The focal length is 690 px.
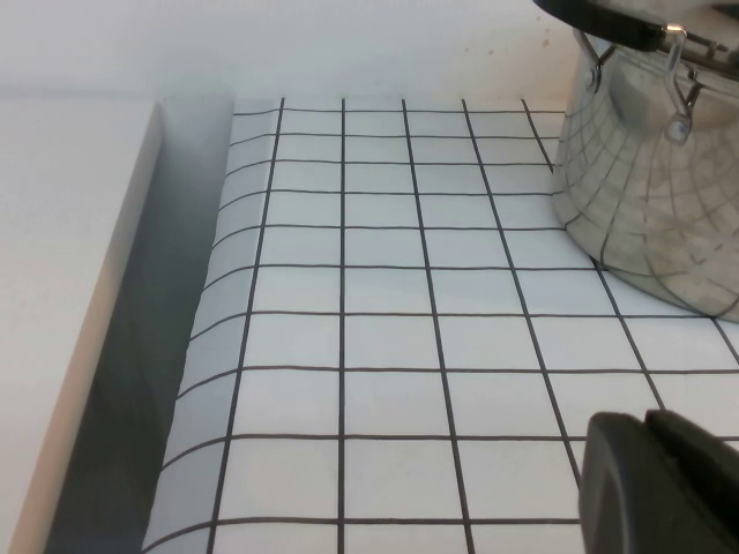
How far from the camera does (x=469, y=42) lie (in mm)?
536

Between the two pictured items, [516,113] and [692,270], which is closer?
[692,270]

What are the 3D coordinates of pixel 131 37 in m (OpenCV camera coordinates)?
(-0.182, -0.183, 0.527)

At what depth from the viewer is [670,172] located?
328mm

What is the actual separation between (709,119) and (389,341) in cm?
17.5

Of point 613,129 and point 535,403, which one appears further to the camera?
point 613,129

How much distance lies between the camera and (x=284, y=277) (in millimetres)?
385

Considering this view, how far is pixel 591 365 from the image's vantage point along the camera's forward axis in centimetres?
33.1

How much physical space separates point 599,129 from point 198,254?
1.336 ft

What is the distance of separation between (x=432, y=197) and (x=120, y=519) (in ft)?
1.823

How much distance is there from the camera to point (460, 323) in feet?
1.166

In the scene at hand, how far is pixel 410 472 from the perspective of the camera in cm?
28.5

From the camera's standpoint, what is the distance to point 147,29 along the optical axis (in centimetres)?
52.4

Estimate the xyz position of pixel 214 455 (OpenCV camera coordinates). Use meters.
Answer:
(-0.067, 0.075, 0.294)

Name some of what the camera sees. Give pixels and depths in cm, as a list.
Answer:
- white ledge (71,289): 38.3 cm

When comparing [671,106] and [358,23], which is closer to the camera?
[671,106]

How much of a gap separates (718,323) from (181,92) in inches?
16.65

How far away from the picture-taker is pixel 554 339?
345mm
